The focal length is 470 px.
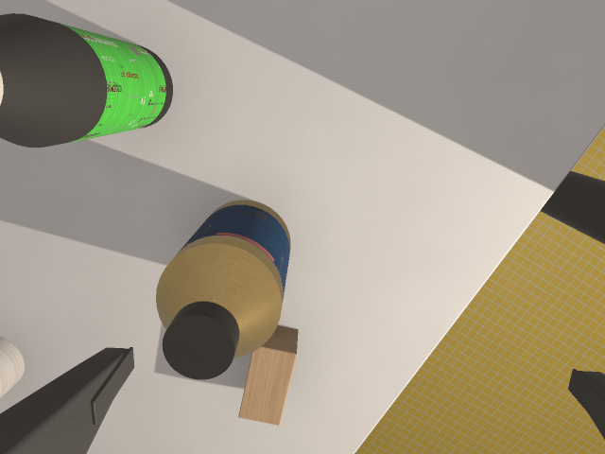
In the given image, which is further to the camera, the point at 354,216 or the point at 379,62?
the point at 354,216

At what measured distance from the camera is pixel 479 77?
0.29m

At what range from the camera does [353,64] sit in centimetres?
29.1

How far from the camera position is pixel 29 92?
0.16 metres

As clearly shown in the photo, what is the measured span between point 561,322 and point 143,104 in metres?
1.15

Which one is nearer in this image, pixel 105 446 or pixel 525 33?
pixel 525 33

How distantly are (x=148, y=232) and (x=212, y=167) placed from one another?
65 millimetres

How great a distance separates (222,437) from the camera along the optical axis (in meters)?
0.37

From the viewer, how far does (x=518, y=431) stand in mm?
1195

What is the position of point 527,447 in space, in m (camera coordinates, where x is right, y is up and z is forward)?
(0.583, -0.573, 1.208)

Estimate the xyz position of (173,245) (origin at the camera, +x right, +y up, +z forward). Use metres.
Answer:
(-0.091, -0.013, 0.326)

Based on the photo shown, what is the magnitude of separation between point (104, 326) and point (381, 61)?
0.27 m

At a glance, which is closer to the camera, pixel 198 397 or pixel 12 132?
pixel 12 132

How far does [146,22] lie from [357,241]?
195 millimetres

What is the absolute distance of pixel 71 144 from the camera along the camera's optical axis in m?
0.31

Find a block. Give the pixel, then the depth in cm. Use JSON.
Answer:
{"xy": [269, 377], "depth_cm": 31.4}

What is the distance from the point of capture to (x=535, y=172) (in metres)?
0.31

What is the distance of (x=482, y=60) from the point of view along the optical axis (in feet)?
0.95

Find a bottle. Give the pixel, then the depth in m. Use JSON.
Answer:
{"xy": [224, 289], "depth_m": 0.208}
